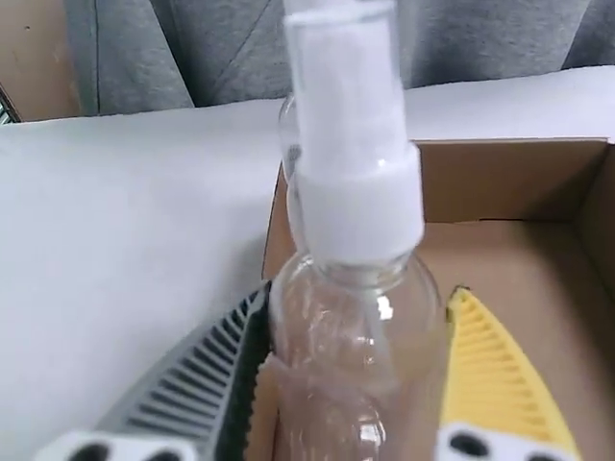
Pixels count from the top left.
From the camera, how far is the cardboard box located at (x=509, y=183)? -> 23.7 cm
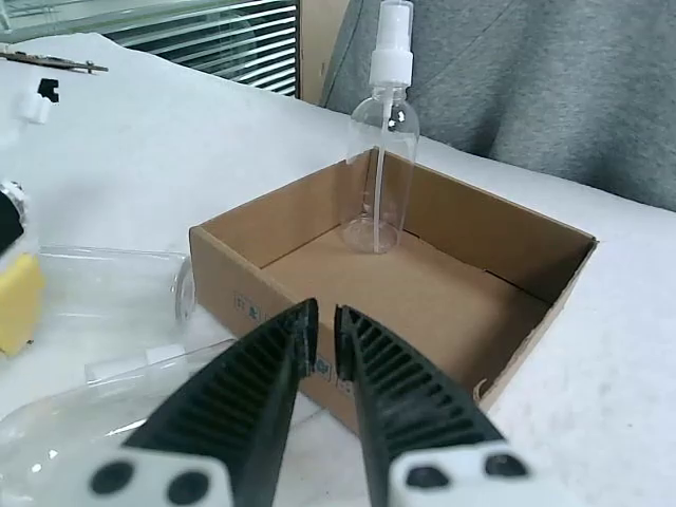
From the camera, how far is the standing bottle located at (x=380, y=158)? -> 28.0 cm
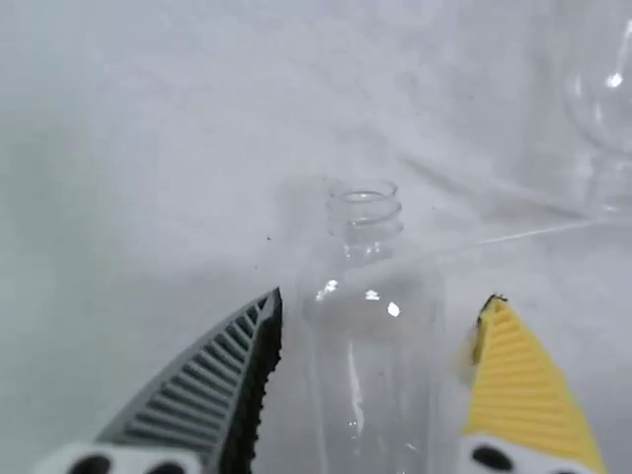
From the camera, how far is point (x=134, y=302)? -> 16.3 cm
